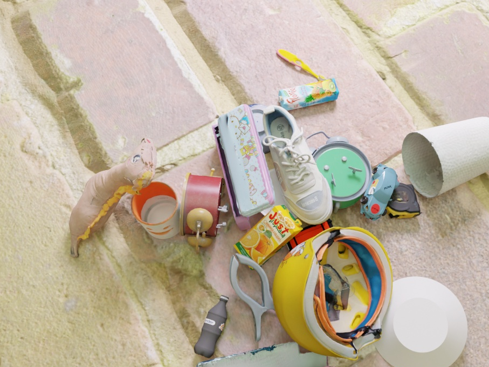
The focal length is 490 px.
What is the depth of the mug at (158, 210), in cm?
91.2
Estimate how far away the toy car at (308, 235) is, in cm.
93.9
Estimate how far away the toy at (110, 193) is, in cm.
86.3
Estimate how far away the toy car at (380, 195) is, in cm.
93.4
